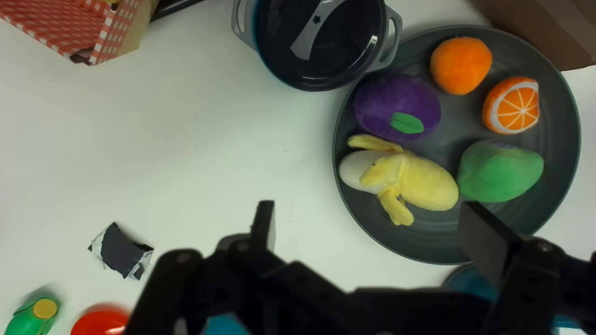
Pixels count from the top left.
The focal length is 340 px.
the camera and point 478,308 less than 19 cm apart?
yes
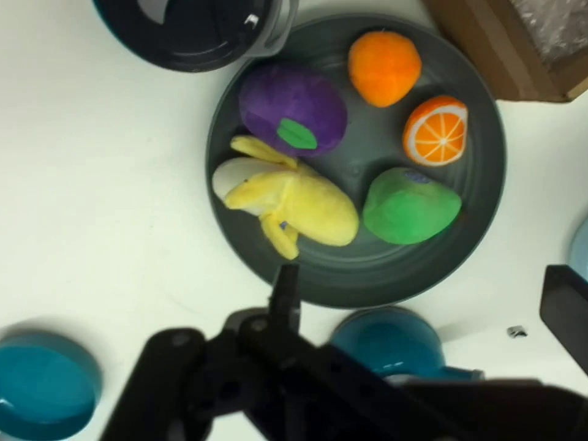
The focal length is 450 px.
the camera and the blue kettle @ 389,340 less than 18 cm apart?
no
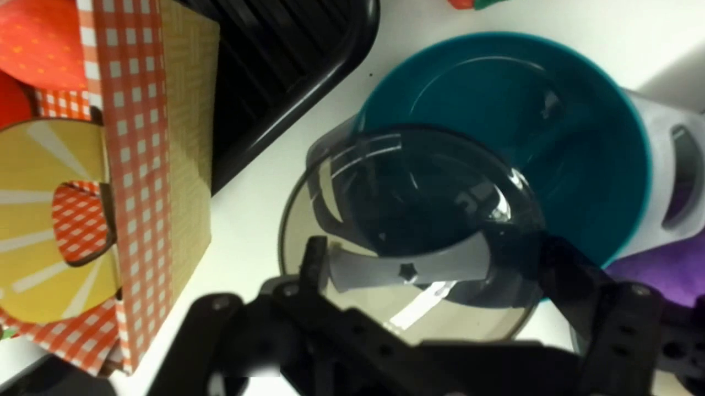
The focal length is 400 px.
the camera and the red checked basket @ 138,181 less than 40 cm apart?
yes
